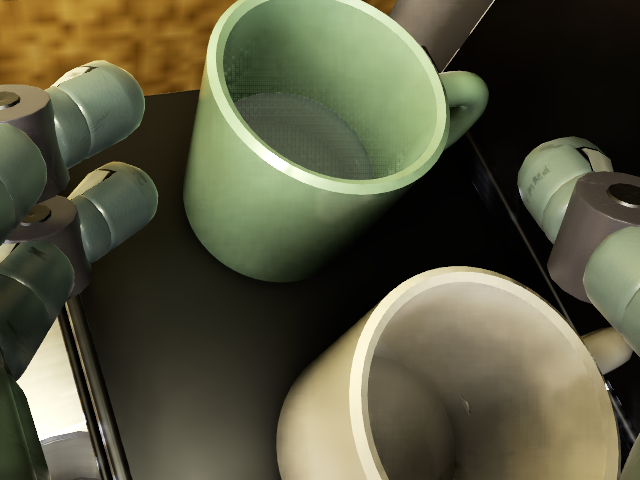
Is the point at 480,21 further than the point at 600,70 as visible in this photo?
Yes

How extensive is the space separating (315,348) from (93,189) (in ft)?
0.33

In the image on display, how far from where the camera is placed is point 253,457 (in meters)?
0.17

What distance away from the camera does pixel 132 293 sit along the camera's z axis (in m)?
0.18

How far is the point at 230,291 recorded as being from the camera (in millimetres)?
195

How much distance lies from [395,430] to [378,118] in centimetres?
10.1

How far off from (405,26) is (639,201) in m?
0.24

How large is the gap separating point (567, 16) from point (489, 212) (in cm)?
9.0

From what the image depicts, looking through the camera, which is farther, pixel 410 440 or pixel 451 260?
pixel 451 260

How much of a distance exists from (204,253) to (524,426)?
4.44 inches

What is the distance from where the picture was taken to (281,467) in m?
0.17

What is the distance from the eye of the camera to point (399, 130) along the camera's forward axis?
183 millimetres

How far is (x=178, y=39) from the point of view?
9.86 inches

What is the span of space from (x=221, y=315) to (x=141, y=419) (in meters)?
0.04

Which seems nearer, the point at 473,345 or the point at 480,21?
the point at 473,345

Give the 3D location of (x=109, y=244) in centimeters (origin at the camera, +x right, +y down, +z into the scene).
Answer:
(-4.4, 0.1, 12.2)

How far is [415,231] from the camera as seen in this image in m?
0.23

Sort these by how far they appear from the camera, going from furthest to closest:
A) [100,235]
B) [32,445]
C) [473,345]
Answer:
[473,345], [100,235], [32,445]

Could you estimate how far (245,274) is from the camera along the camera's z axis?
194 millimetres

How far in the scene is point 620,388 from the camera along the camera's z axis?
0.27 metres

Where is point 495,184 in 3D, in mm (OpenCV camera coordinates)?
(72, -23, 239)

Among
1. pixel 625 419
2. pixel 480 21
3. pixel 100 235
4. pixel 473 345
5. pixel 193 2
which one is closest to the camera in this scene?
pixel 100 235

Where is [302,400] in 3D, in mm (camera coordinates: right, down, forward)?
(-5, 43, 155)
